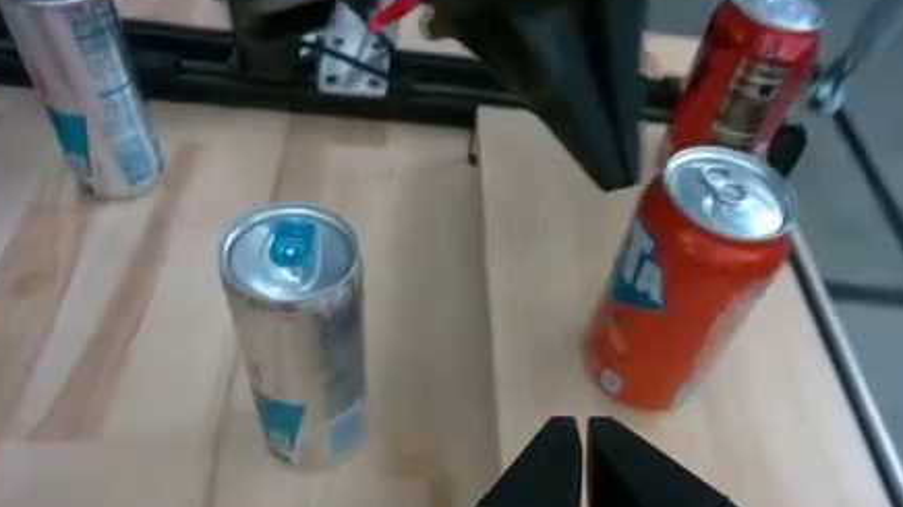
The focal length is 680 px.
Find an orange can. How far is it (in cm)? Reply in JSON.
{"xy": [707, 247], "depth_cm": 25.1}
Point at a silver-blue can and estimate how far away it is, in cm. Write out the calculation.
Location: (293, 267)
Edges: (241, 349), (361, 322)
Span in pixels = sqrt((361 - 241)^2 + (349 - 322)^2) = 123 px
Actual span ≈ 4.7 cm
Distance = focal length * actual span / span in pixels = 680 * 4.7 / 123 = 26.0 cm
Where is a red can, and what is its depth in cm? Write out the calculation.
Location: (752, 69)
Edges: (694, 61), (794, 100)
Span in pixels = sqrt((794 - 694)^2 + (100 - 61)^2) = 107 px
Actual span ≈ 6.3 cm
Distance = focal length * actual span / span in pixels = 680 * 6.3 / 107 = 40.0 cm
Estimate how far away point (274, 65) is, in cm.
49.2
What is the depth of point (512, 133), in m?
0.468
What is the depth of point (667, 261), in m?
0.263
